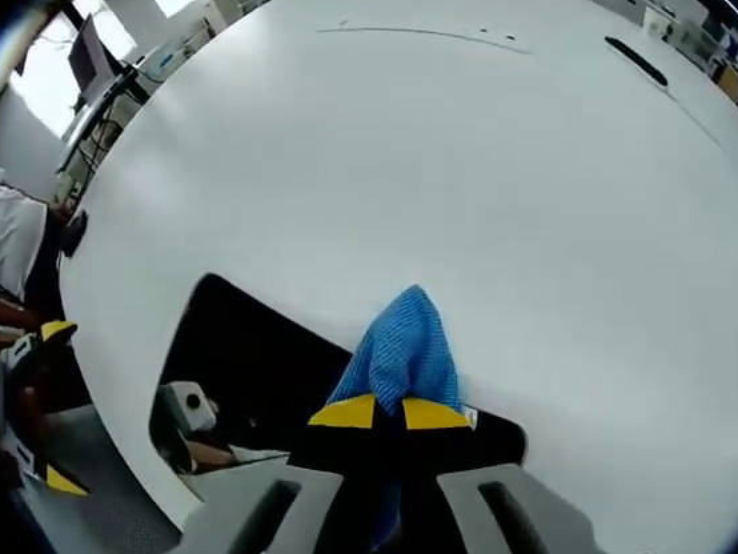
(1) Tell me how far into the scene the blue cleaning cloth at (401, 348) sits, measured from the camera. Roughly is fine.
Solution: 11 cm
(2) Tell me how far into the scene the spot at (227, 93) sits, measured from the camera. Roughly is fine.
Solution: 27 cm
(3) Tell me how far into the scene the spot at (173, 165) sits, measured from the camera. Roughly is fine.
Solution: 24 cm
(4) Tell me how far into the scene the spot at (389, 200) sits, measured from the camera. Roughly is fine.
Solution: 17 cm
